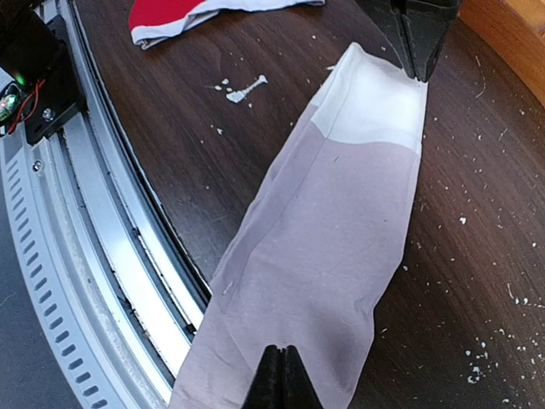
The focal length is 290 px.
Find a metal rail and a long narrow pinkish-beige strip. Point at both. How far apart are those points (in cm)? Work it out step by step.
Metal rail: pixel (94, 213), depth: about 17.9 cm
Long narrow pinkish-beige strip: pixel (341, 230), depth: about 16.6 cm
Difference in the image plane: about 16.9 cm
Depth difference = 17.9 - 16.6 = 1.3 cm
Distance = sqrt(difference in the image plane^2 + depth difference^2) = sqrt(16.9^2 + 1.3^2) = 16.9 cm
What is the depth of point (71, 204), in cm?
18.2
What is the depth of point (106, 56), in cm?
22.0
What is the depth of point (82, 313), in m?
0.158
